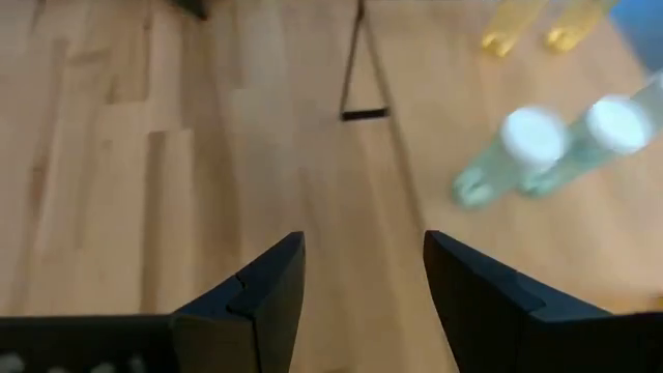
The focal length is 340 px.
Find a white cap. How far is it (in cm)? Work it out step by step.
Location: (620, 125)
Edges: (600, 99), (638, 150)
Apparent size = √((638 − 600)² + (150 − 99)²) = 64 px
Real size ≈ 2.6 cm
Depth = focal length × real size / apparent size = 340 × 2.6 / 64 = 13.8 cm
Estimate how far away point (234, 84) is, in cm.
37.8
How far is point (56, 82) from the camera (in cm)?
35.5
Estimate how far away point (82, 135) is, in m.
0.34
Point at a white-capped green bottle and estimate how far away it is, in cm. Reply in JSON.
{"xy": [525, 149], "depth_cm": 13.8}
